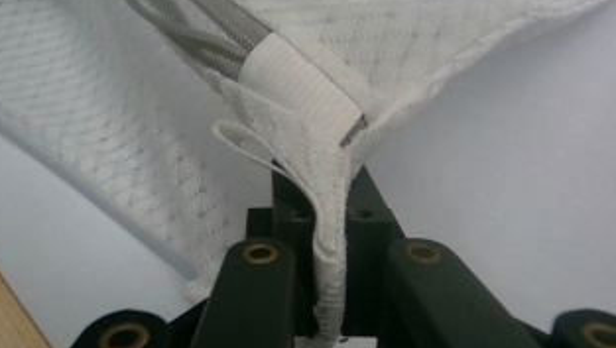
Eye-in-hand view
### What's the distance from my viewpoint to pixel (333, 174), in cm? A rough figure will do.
approximately 9 cm

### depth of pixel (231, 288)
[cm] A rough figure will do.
approximately 6 cm

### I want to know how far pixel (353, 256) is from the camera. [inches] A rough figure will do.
approximately 3 in

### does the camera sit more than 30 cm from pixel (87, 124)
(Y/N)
N

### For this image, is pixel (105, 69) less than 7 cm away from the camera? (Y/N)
N

